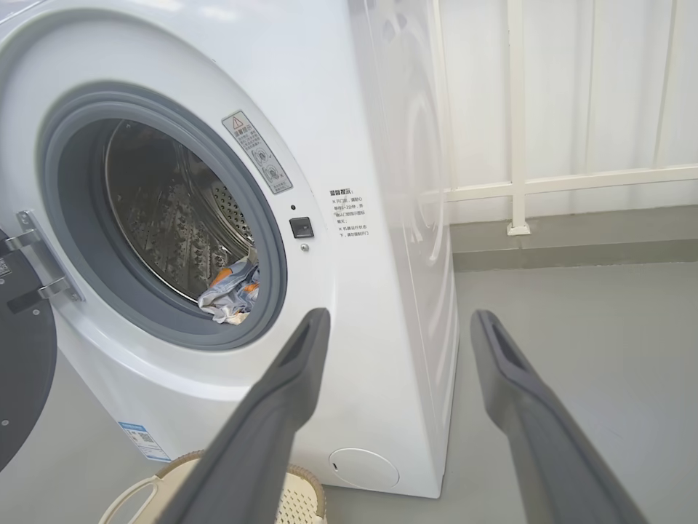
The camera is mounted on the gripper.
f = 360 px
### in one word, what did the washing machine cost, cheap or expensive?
unknown

### How far is the pale wall seen at (x=653, y=87) from where the picture was taken? Give it in mm. Format: JSON
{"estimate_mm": 883}

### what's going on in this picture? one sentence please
a gripper is in front of a white front-loading washing machine with its door open and some fabric inside, with a basket on the grey floor below.

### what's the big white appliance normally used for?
washing clothes

